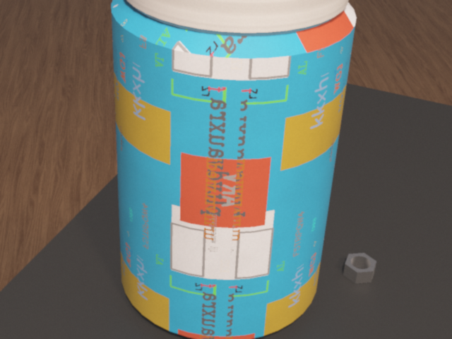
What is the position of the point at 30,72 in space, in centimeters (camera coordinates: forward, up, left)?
(157.1, 19.9, 40.1)

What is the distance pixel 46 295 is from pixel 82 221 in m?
0.05

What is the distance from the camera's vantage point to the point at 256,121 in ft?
0.81

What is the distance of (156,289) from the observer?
0.970ft

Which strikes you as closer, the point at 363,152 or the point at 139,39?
the point at 139,39

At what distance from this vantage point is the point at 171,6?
23.4 cm

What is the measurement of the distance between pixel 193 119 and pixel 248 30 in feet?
0.11

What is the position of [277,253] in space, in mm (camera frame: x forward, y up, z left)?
(282, -31, -19)

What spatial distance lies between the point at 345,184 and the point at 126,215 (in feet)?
0.50

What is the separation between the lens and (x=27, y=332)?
0.31m

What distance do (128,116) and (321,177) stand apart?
0.240 feet

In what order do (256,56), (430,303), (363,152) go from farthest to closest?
(363,152) > (430,303) > (256,56)

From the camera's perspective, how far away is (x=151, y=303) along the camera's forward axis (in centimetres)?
30.2

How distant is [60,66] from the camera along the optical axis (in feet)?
5.25

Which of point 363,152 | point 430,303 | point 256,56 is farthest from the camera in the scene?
point 363,152

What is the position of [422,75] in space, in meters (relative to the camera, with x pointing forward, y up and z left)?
(1.646, 0.203, -0.423)

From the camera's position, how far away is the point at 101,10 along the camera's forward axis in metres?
1.87

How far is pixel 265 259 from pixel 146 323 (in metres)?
0.07

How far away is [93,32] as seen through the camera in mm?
1759

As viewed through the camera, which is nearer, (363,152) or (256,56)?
(256,56)

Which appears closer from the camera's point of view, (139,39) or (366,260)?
(139,39)

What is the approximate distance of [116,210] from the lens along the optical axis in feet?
1.24

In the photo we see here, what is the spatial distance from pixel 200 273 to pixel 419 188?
0.17 m
